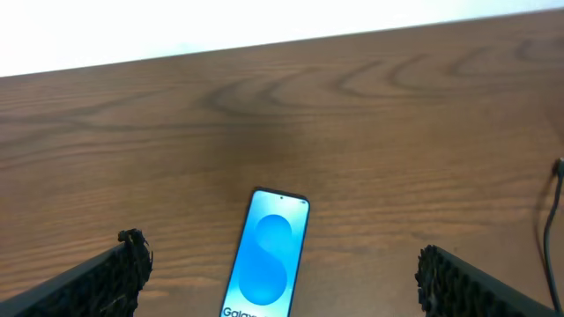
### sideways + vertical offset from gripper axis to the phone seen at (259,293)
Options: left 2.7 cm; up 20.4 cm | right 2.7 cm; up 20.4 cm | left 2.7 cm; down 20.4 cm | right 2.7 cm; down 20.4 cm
left 2.7 cm; down 20.4 cm

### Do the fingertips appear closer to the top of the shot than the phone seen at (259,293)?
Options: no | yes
yes

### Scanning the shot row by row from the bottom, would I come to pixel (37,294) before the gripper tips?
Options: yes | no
yes

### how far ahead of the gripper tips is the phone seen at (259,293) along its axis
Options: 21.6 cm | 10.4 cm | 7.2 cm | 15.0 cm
15.0 cm

